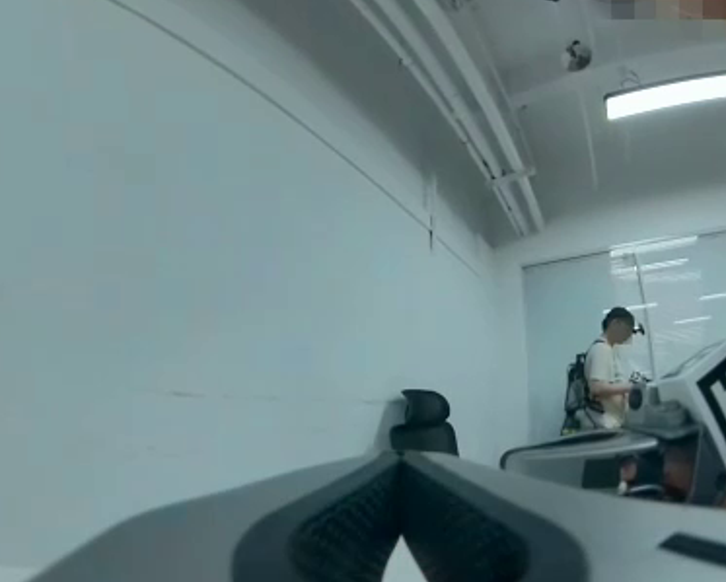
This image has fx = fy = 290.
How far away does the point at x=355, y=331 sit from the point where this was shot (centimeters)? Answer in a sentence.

The point at x=355, y=331 sits 120.5 cm from the camera.

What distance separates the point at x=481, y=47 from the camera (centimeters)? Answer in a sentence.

The point at x=481, y=47 has a depth from the camera of 154.6 cm.

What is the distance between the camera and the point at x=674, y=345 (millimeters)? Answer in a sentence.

From the viewpoint of this photo, the point at x=674, y=345 is 1558 mm away.

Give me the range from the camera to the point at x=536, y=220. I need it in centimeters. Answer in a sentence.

Seen from the camera, the point at x=536, y=220 lies at a depth of 250.6 cm.

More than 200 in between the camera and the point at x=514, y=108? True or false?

false

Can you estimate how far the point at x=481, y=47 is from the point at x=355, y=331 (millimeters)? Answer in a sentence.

The distance from the point at x=355, y=331 to the point at x=481, y=47 is 1994 mm.

